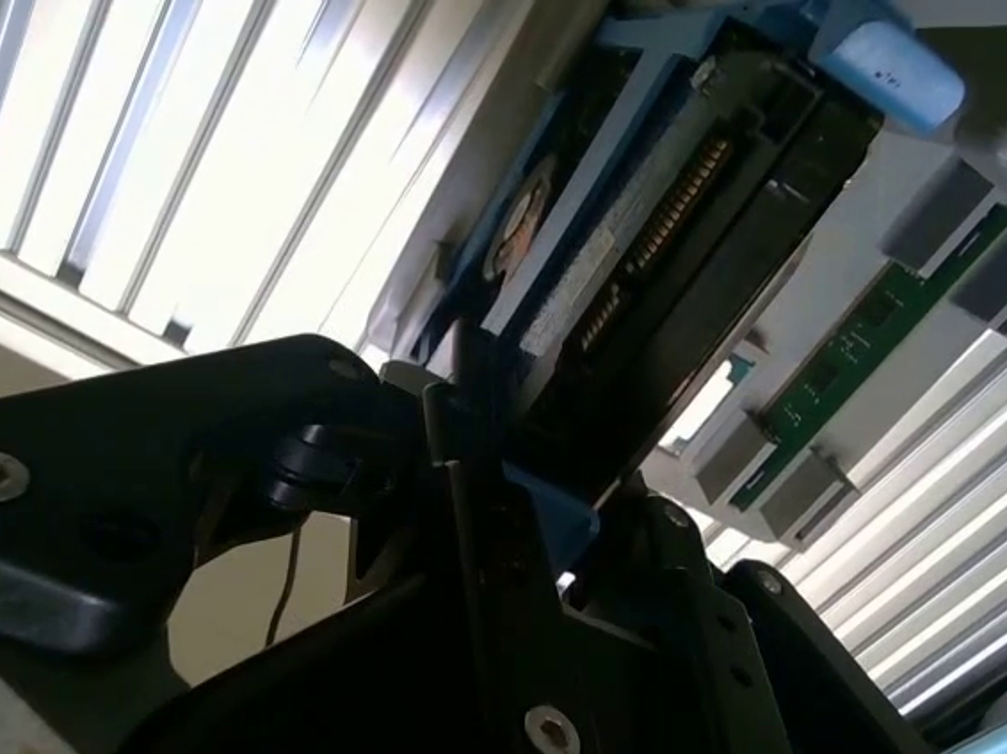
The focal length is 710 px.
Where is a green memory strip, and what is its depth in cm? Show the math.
Location: (899, 301)
Edge pixels: (838, 325), (880, 364)
Span in the image = √((880 − 838)² + (364 − 325)²) = 57 px
True span ≈ 2.1 cm
Depth = focal length × true span / span in the image = 710 × 2.1 / 57 = 26.2 cm
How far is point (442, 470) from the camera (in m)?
0.101
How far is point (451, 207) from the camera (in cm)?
24.0
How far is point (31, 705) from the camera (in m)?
0.059
